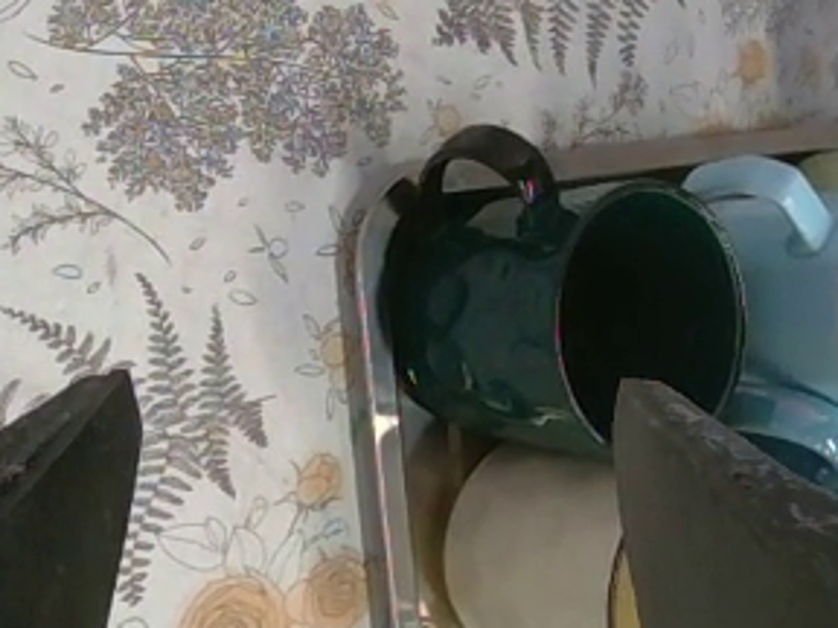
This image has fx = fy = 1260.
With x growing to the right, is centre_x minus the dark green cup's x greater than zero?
no
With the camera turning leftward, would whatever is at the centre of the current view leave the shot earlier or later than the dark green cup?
later
